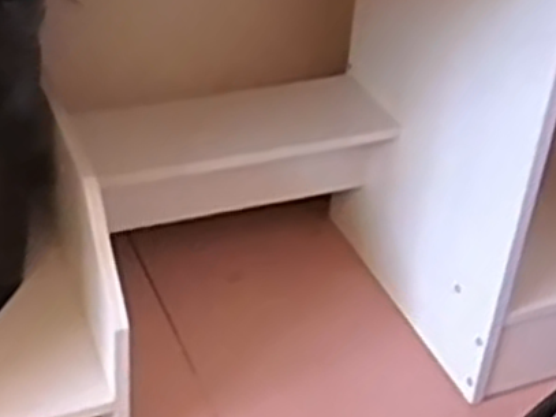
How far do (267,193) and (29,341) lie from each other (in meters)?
0.37

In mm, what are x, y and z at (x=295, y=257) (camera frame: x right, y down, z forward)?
(23, 64, 1281)

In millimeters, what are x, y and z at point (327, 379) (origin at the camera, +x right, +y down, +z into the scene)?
(60, 207, 1194)

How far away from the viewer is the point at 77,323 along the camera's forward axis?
3.616 feet

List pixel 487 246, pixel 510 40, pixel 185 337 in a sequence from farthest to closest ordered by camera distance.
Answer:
pixel 185 337 → pixel 487 246 → pixel 510 40

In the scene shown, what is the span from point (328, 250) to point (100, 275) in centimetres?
41.9

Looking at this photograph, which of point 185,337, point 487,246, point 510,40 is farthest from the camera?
point 185,337

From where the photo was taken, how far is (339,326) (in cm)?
123.8

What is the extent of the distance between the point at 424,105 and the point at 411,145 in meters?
0.06

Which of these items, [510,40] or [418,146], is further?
[418,146]

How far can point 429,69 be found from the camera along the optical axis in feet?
3.69

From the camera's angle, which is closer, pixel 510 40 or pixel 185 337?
pixel 510 40

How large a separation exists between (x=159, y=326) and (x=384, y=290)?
29.9 centimetres

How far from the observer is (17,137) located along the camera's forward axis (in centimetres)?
101.1

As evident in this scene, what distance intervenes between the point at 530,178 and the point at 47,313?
556mm

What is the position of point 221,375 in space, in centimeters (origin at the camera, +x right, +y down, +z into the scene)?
(-6.7, 20.0, 118.0)

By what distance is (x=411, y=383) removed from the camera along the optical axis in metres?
1.20

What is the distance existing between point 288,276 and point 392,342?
0.512 feet

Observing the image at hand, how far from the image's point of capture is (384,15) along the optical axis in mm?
1217

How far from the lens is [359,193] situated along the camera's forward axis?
128.3 cm

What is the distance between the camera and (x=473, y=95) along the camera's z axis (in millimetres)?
1051

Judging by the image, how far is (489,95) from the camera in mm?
1020

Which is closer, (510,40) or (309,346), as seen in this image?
(510,40)
